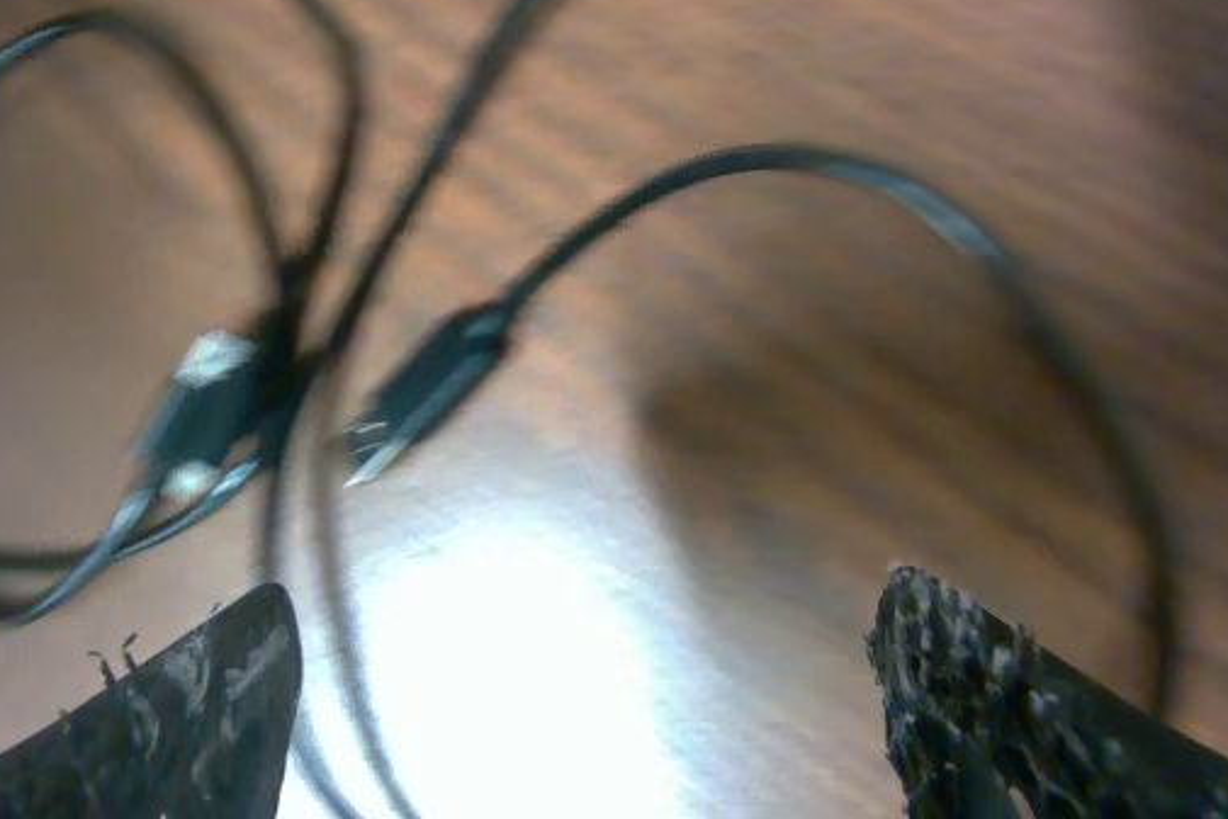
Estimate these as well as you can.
**Question:** need width of the plug at (460, 353)
Use metres.
**Answer:** About 0.016 metres.

**Question:** Roughly how long would you say the plug at (460, 353) is? Use metres.
**Answer:** About 0.048 metres.

